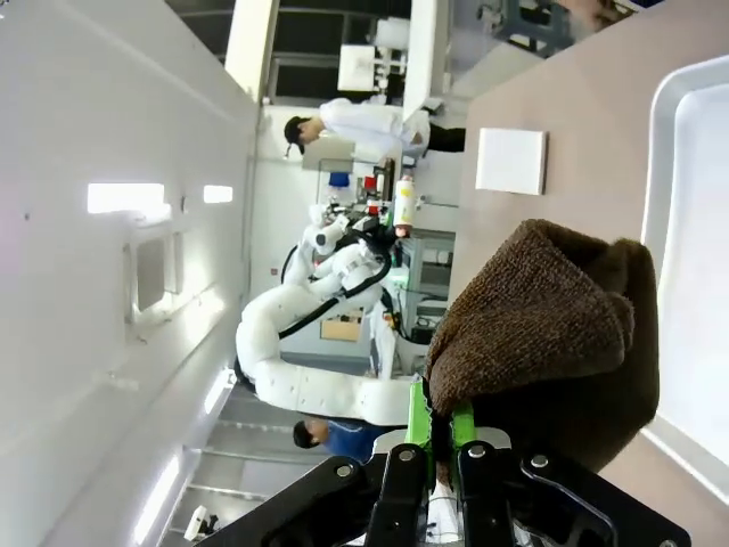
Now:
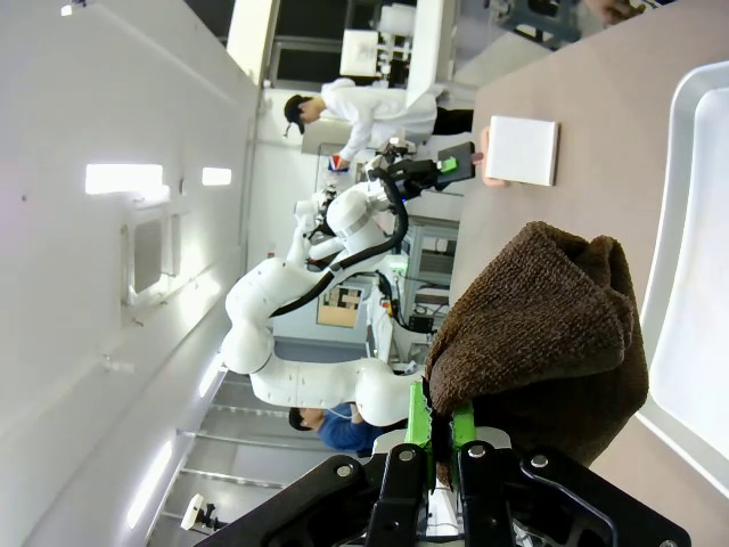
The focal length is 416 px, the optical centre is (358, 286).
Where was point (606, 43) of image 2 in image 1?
[589, 51]
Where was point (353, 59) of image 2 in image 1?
[351, 74]
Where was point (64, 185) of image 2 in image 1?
[66, 204]
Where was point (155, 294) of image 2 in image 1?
[159, 312]
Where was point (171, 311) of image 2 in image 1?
[175, 329]
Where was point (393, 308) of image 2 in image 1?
[395, 321]
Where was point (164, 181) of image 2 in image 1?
[166, 200]
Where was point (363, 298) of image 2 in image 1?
[366, 311]
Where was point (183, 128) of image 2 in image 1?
[184, 146]
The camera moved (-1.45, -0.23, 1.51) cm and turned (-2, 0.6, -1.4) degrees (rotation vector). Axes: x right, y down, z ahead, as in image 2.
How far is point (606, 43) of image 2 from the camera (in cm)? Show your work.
Match in image 1: (589, 51)
Lens distortion: too large to triangulate
Depth ≈ 43.0 cm
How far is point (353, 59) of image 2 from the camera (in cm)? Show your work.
Match in image 1: (351, 74)
Lens distortion: too large to triangulate
Depth ≈ 427.5 cm
